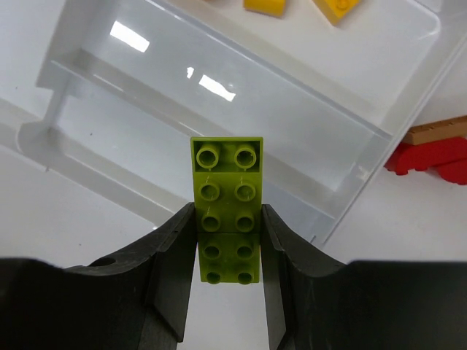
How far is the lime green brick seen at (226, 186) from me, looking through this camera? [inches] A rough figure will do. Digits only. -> 5
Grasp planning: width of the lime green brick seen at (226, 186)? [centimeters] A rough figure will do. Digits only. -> 3
